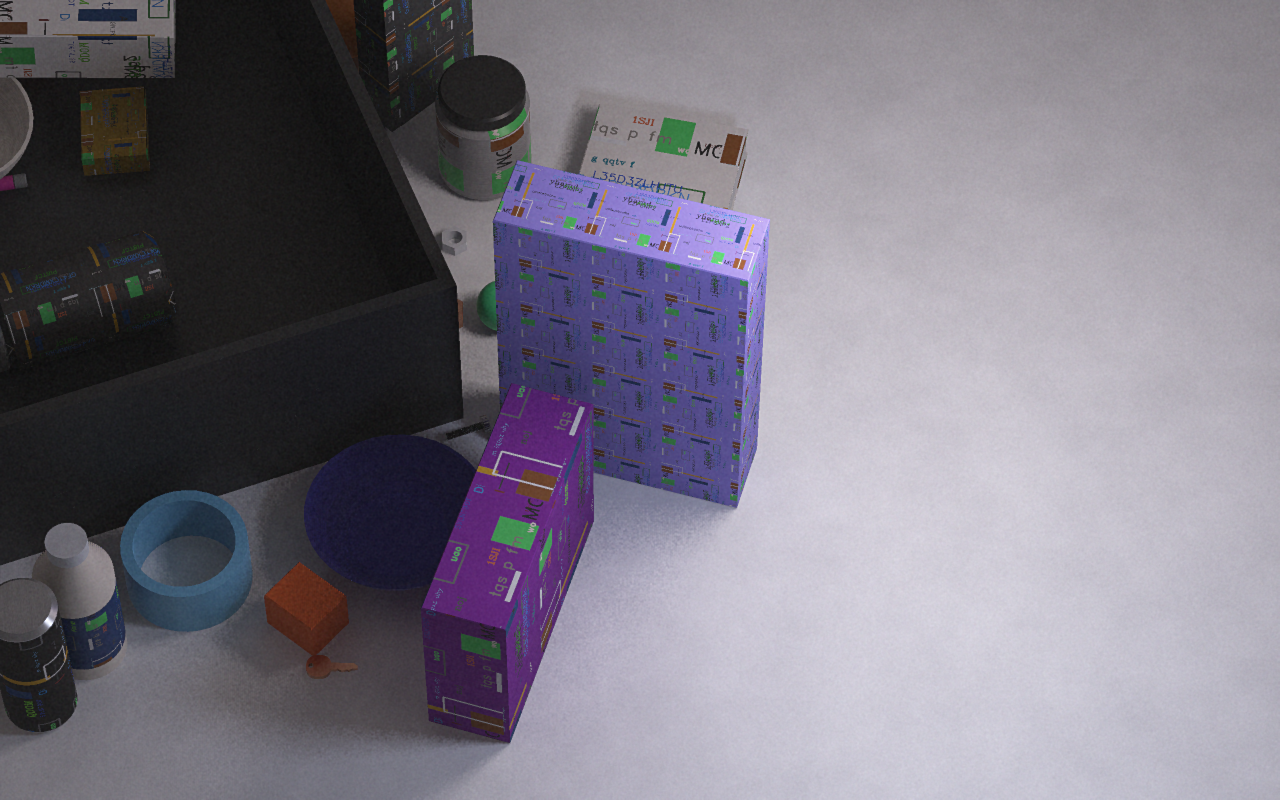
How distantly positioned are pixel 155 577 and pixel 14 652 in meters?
0.195

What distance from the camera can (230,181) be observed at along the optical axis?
3139 mm

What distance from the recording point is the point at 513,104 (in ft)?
10.037

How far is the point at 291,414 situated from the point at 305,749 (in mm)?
256

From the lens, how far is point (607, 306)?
9.196ft

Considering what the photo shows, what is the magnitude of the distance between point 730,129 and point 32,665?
29.27 inches

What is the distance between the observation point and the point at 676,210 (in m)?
2.766

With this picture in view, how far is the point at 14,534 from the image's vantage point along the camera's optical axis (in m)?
2.906

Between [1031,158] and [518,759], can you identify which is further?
[1031,158]

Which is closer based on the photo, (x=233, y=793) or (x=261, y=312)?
(x=233, y=793)

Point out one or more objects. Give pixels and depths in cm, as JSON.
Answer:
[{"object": "bolt", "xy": [471, 428], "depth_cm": 299.4}]

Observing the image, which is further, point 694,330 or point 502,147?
point 502,147

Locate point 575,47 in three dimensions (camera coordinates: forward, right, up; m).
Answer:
(3.226, -0.053, 0.290)

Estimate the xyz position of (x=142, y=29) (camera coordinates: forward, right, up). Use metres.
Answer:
(3.074, -0.390, 0.291)

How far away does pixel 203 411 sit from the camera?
113.20 inches

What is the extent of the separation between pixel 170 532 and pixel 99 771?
0.669ft

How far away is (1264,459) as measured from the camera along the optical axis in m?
2.994

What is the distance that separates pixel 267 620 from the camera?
2.899 meters
